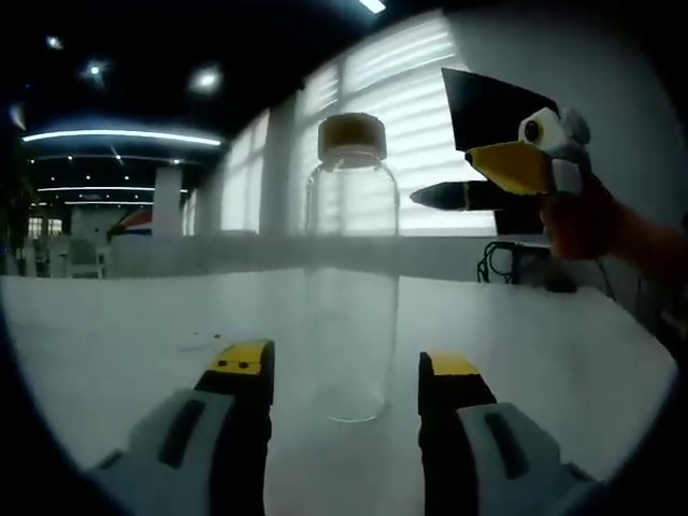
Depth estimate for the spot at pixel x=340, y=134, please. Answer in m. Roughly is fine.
Somewhere near 0.13 m.
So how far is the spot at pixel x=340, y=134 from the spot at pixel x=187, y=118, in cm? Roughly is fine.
About 385 cm apart.
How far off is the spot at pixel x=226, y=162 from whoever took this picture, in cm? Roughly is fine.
It's 354 cm away.
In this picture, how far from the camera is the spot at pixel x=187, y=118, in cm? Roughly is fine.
Depth: 231 cm.
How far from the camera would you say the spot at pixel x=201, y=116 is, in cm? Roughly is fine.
241 cm or so.
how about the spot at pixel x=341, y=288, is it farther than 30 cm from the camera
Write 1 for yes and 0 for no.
0
